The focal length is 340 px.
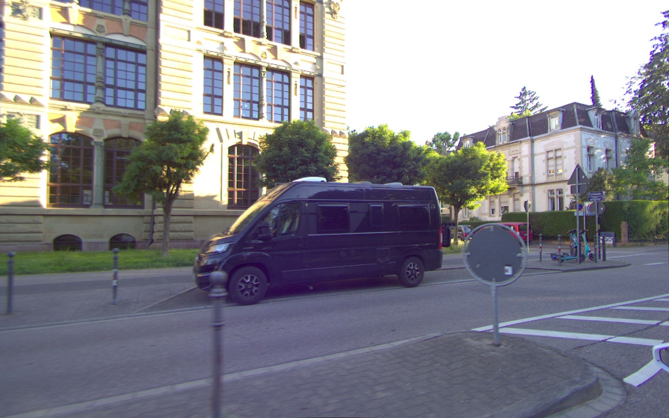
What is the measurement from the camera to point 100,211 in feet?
54.9

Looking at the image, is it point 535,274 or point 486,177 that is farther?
point 486,177

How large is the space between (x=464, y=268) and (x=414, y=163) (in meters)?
12.4

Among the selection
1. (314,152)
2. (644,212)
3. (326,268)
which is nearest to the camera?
(326,268)

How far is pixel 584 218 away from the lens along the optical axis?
26.0 meters

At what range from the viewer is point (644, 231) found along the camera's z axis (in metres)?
26.0

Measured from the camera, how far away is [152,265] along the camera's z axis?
11.5m

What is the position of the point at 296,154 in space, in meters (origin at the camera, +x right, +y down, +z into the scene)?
(-1.63, -2.18, 13.66)

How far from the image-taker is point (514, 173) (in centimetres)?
4444

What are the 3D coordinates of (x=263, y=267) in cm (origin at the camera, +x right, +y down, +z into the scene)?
(-154, 113, 718)

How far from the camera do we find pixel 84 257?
455 inches

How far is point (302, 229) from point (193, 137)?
737 centimetres

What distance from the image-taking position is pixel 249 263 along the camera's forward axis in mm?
6892

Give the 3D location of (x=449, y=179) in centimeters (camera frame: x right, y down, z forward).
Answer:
(618, -168, 1889)

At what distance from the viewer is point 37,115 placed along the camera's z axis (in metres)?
15.8

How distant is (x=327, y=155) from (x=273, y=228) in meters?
8.30

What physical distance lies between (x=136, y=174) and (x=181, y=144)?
1.92m

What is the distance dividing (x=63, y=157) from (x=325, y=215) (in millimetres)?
17857

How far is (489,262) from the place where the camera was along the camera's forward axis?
3885 mm

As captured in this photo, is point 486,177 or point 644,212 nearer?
point 486,177

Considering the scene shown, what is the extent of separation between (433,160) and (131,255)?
15547 millimetres

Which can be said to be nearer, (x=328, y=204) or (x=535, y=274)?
(x=328, y=204)

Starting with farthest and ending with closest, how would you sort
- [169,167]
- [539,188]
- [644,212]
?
[539,188] > [644,212] > [169,167]
